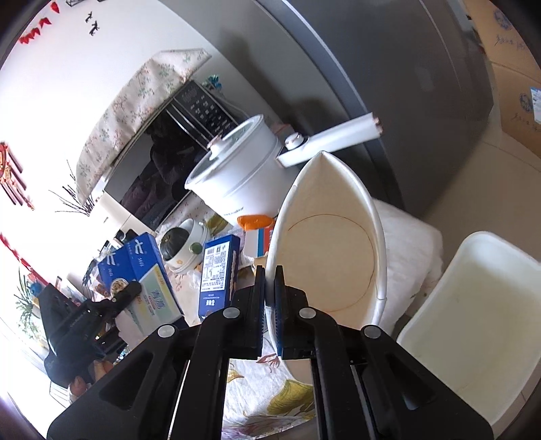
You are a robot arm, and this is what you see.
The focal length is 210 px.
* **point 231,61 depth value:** 65.5 cm.
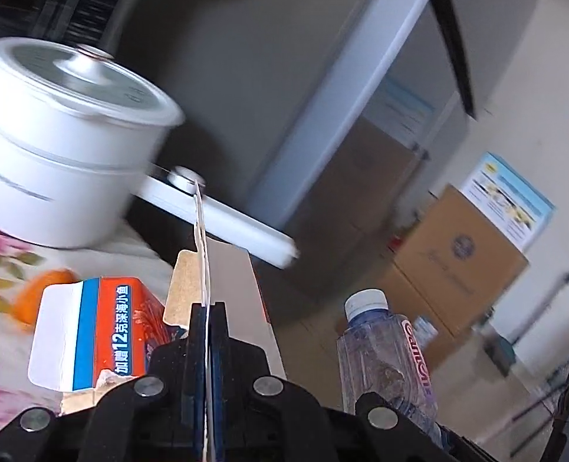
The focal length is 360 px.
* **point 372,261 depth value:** 129.8 cm.
